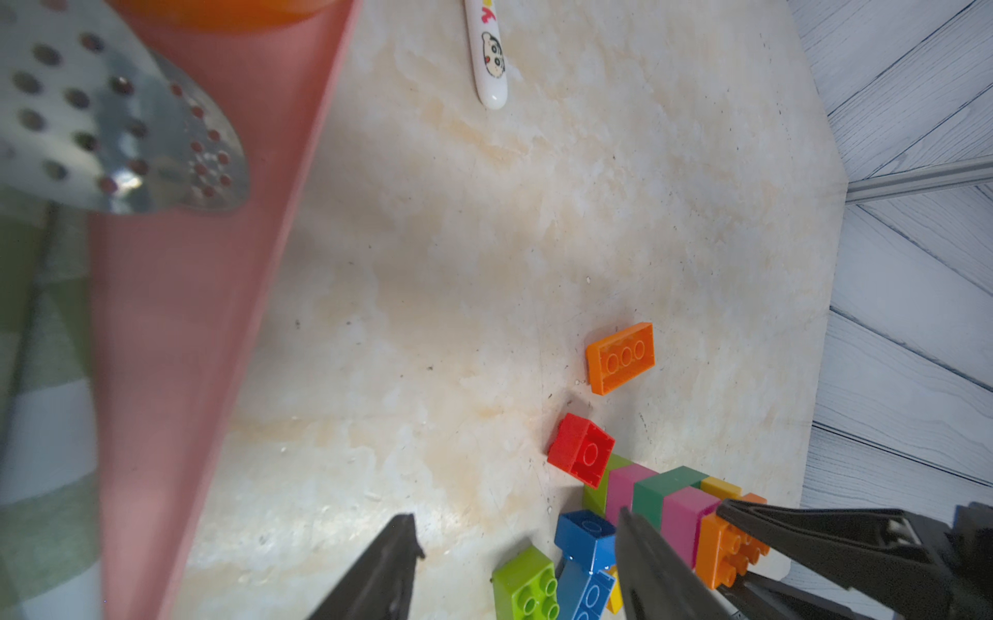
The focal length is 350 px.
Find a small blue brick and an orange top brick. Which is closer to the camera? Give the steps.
Small blue brick: pixel (584, 532), depth: about 21.6 cm
Orange top brick: pixel (622, 356), depth: about 24.6 cm
Comparison: 21.6 < 24.6
Answer: small blue brick
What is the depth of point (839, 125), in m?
0.568
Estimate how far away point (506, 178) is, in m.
0.184
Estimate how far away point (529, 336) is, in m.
0.202
